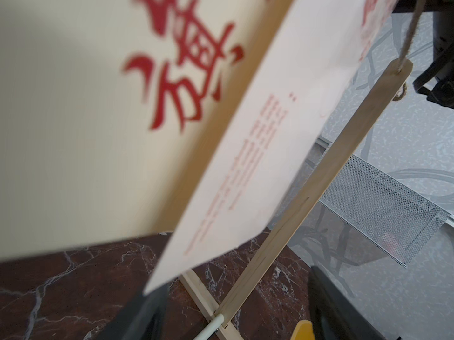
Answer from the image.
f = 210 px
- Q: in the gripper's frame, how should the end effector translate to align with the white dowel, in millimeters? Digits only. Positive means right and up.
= [-36, -289]
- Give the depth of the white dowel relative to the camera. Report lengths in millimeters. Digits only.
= 337
